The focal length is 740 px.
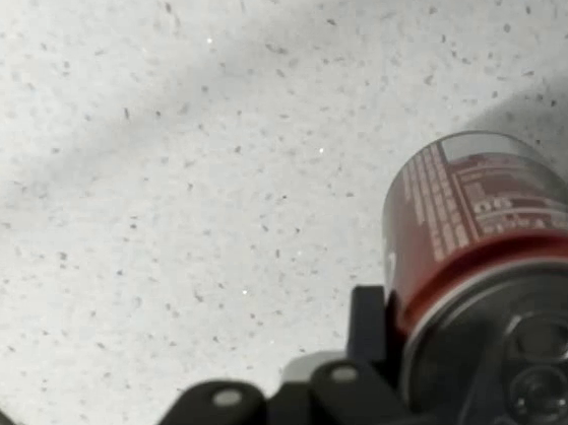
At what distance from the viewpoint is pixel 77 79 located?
0.867ft

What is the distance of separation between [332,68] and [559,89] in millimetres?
77

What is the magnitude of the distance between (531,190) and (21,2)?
179 millimetres

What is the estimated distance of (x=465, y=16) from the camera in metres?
0.24

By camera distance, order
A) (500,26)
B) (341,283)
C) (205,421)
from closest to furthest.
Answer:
(205,421) < (500,26) < (341,283)

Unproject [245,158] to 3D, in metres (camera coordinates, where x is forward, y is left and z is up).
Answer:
(0.269, 0.013, 0.019)

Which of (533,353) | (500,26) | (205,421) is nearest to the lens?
(205,421)

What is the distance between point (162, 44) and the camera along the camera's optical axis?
256 mm

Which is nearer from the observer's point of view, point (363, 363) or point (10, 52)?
point (363, 363)

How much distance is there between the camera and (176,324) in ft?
0.99

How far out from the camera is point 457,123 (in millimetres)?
254

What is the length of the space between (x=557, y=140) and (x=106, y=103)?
0.16 metres

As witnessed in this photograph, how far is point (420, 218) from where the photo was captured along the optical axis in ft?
0.55

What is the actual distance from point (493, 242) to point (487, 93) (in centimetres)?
12.3

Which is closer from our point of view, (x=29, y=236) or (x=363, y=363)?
(x=363, y=363)

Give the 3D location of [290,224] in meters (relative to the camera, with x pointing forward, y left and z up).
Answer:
(0.277, -0.003, -0.005)

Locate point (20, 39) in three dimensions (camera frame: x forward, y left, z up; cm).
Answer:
(26.1, 8.5, 5.7)

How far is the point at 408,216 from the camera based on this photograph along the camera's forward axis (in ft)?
0.58

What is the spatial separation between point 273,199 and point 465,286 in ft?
0.48

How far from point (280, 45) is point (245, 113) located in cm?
2.7

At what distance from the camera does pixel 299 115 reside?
0.26 meters

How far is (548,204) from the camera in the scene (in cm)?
15.3

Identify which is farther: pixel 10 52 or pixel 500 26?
pixel 10 52
